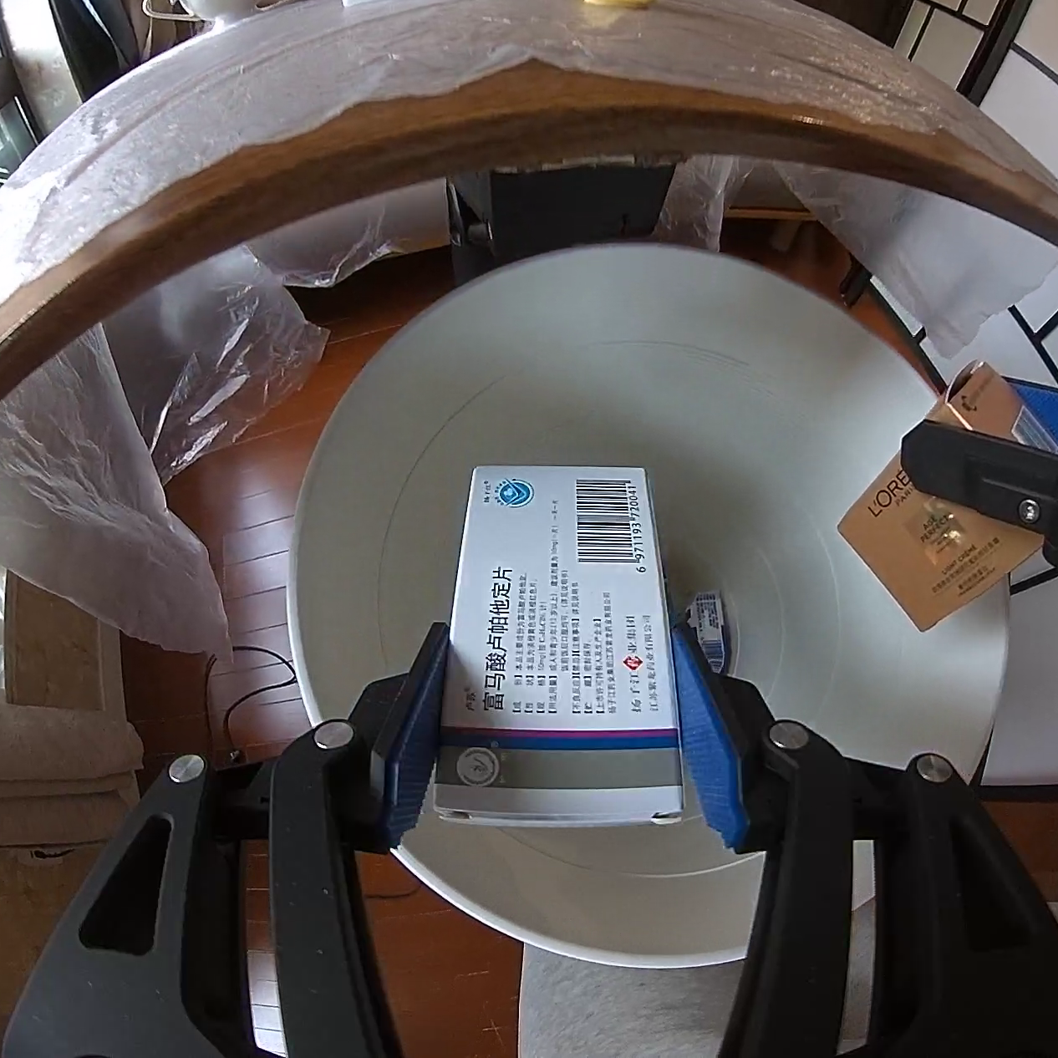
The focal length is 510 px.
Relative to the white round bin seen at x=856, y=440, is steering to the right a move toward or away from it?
toward
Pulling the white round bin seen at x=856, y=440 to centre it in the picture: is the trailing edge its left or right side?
right
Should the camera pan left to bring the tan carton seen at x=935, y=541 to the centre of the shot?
no
